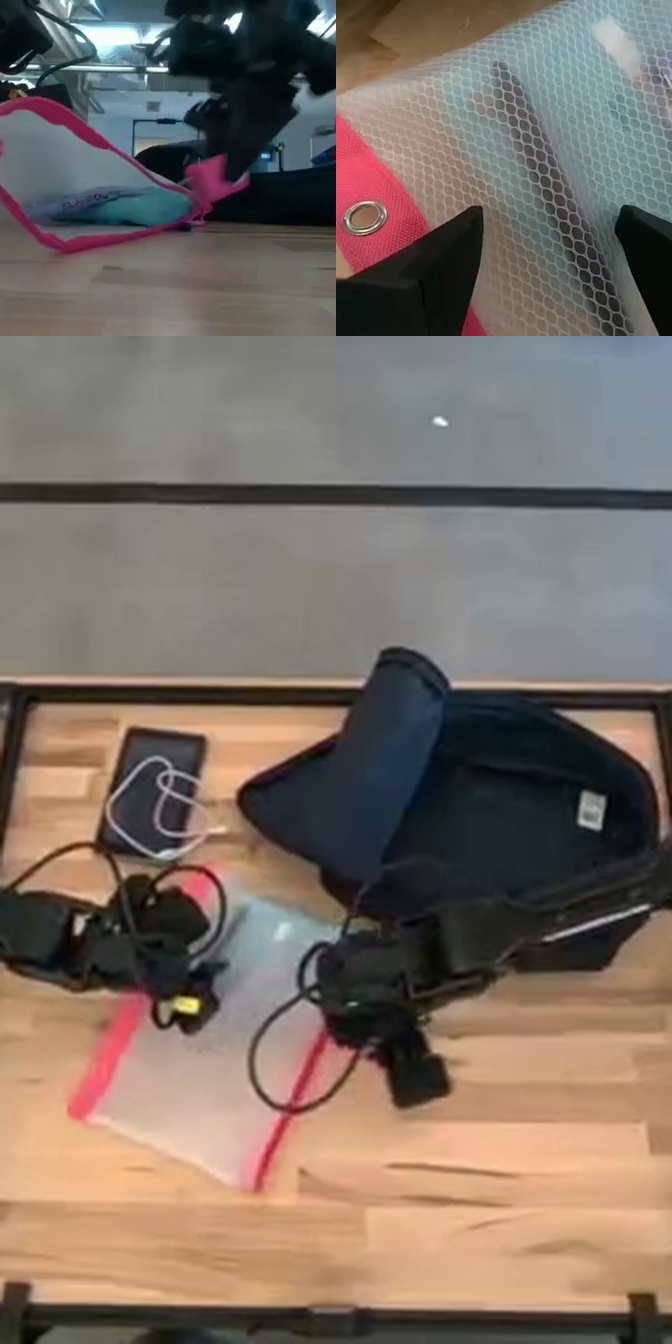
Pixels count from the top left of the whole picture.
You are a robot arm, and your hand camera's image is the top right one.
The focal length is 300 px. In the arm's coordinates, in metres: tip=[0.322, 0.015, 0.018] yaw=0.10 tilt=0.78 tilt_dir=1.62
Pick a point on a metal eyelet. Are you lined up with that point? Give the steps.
Metal eyelet: pixel (365, 217)
Going straight down, the gripper lands at: (544, 228)
Offset right in the image ≈ -0.071 m
Offset up in the image ≈ 0.004 m
Image right, in the arm's axes = (cos(yaw), sin(yaw)) = (cos(0.10), sin(0.10)) = (0.995, 0.100)
Image up, in the arm's axes = (-sin(yaw), cos(yaw)) = (-0.100, 0.995)
Move = offset right · image right + offset up · image up = -0.071 · (0.995, 0.100) + 0.004 · (-0.100, 0.995) = (-0.071, -0.003) m
Target = tip + move = (0.322, 0.015) + (-0.071, -0.003) = (0.251, 0.012) m
Distance to move = √((-0.071)² + (-0.003)²) = 0.071 m
Lined up (within 0.02 m)? 0.071 ≥ 0.02, so no
